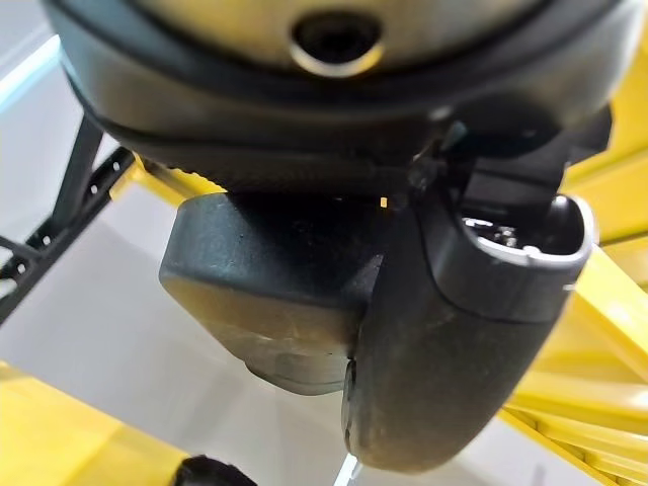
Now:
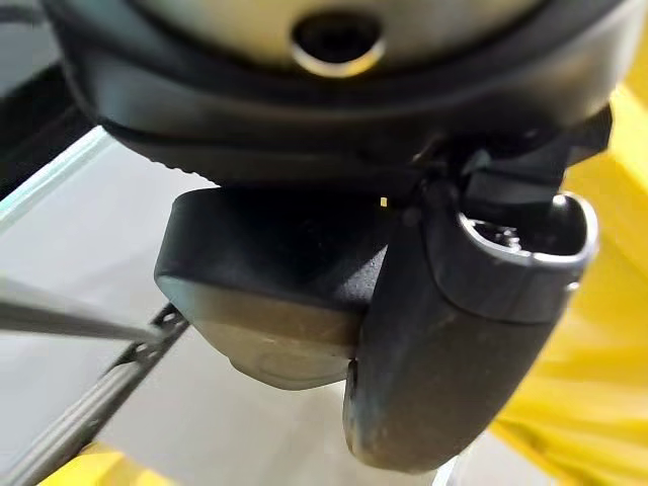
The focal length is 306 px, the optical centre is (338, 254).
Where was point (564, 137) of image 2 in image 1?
on the gripper
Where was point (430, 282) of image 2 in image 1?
on the gripper
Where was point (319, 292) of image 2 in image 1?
moved
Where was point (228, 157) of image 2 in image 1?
on the gripper
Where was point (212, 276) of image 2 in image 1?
moved
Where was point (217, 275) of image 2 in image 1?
moved
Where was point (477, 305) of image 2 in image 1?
on the gripper
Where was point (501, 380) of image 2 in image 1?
on the gripper
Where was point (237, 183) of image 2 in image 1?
on the gripper
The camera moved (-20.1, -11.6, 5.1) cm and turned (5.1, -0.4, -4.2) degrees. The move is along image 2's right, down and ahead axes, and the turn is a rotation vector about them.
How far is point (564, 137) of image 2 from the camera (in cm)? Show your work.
Same point in image 1: it moves with the camera, so can't triangulate
Depth by eye ≈ 5.3 cm
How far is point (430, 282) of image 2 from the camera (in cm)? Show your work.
Same point in image 1: it moves with the camera, so can't triangulate
Depth by eye ≈ 6.3 cm
